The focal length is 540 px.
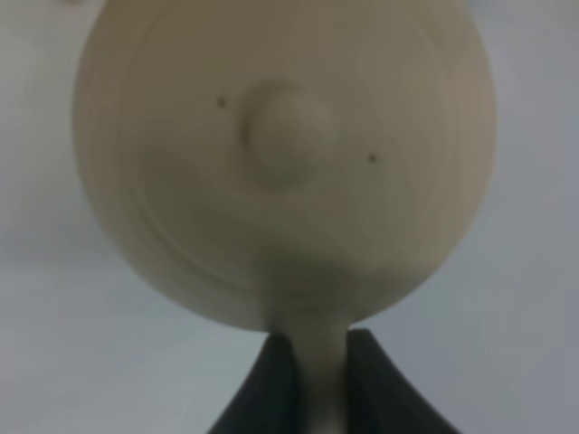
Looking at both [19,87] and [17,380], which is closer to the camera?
[19,87]

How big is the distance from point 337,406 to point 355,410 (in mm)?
12

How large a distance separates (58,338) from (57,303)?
0.018m

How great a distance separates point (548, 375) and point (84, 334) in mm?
239

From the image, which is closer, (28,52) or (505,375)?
(28,52)

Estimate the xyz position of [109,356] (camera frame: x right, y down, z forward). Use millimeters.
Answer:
(-78, 60, 240)

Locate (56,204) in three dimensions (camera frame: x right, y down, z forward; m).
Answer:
(-0.076, -0.005, 0.180)

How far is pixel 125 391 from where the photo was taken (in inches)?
10.28

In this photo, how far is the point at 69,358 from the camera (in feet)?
0.730

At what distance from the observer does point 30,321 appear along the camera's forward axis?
7.81 inches

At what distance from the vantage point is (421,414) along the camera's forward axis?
0.273ft

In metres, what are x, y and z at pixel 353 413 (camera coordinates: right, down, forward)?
(0.012, 0.036, 0.102)

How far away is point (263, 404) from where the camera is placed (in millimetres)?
87

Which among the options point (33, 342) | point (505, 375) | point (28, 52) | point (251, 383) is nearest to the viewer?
point (251, 383)

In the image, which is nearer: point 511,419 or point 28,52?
point 28,52

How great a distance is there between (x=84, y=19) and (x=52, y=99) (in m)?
0.025

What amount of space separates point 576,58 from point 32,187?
0.794 feet

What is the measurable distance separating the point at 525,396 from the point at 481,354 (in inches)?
1.41

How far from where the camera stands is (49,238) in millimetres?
185

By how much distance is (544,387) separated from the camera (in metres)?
0.300

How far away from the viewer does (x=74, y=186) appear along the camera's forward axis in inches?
7.11

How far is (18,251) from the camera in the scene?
0.179 metres

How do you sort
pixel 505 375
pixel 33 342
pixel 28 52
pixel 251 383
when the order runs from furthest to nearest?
1. pixel 505 375
2. pixel 33 342
3. pixel 28 52
4. pixel 251 383
